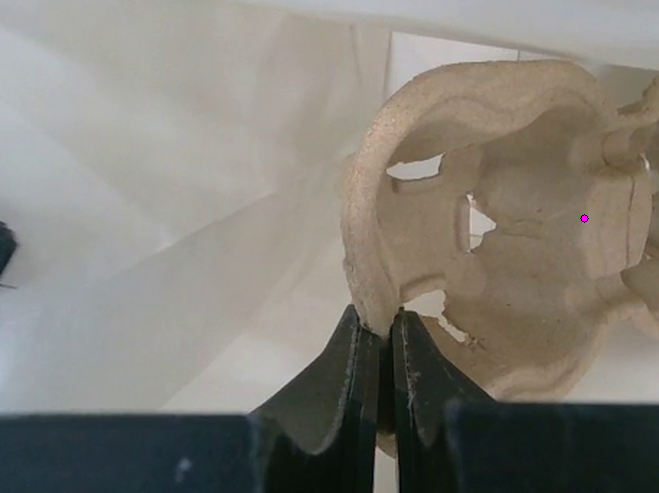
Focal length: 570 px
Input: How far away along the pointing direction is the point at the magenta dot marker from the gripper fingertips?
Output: 3.3 centimeters
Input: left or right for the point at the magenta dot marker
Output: Right
